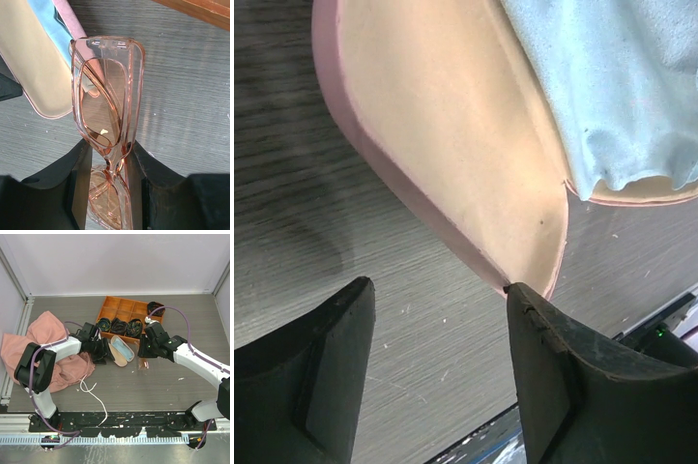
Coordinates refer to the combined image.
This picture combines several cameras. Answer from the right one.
(1) gap between jaw tips and the light blue cloth at <625, 86>? (Unit: meters) Digits only.
Solution: 0.098
